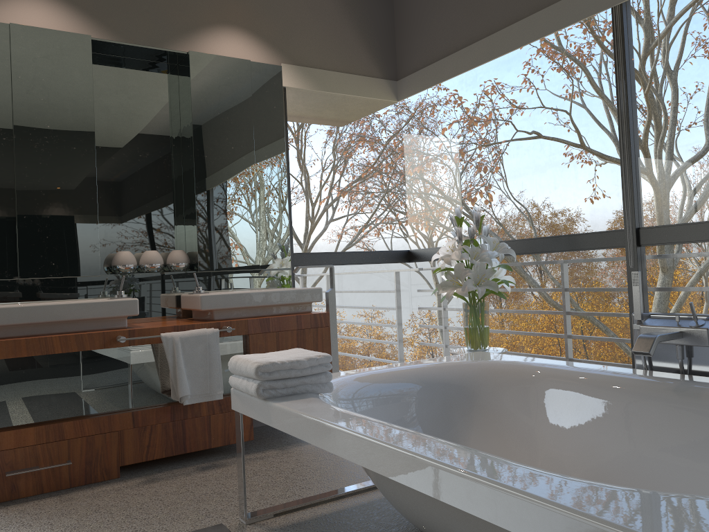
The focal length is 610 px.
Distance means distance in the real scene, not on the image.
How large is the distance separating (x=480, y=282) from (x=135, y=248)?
80.6 inches

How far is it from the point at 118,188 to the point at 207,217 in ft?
1.80

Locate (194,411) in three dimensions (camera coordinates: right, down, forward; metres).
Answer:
(-0.82, 0.78, 3.16)

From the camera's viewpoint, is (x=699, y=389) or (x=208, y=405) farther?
(x=208, y=405)

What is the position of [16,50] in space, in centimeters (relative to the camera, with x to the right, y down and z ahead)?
(-176, -109, 319)

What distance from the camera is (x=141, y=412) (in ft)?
9.89

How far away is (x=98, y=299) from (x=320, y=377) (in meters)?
1.63

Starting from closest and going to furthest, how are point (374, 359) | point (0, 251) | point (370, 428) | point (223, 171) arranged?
1. point (370, 428)
2. point (0, 251)
3. point (223, 171)
4. point (374, 359)

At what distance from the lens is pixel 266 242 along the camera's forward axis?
3.92 meters

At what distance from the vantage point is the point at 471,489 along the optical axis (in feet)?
4.11

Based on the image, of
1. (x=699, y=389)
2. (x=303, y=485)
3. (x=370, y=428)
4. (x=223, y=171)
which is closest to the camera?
(x=370, y=428)

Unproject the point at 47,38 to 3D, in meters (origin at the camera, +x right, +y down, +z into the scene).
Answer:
(-1.64, -1.18, 3.28)

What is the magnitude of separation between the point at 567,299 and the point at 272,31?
4.65 metres

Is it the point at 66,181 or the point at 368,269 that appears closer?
the point at 66,181

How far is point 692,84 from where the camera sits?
4497 mm

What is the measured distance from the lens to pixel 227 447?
134 inches

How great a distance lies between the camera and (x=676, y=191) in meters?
4.37

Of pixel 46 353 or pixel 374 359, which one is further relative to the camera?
pixel 374 359

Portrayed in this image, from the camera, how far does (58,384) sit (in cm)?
287

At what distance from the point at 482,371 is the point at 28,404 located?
81.1 inches

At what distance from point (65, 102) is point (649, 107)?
1227 centimetres

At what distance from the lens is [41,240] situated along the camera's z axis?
322 centimetres

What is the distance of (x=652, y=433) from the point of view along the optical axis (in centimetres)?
208
